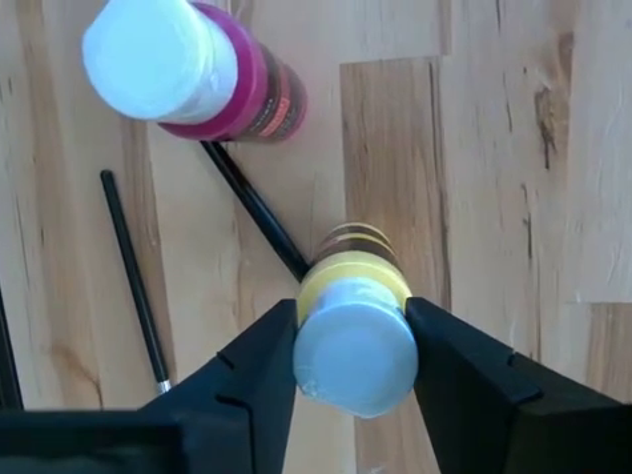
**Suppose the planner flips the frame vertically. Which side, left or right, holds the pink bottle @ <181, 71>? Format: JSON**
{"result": "left"}

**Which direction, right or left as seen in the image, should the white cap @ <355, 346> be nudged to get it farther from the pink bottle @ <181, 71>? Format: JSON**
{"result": "right"}

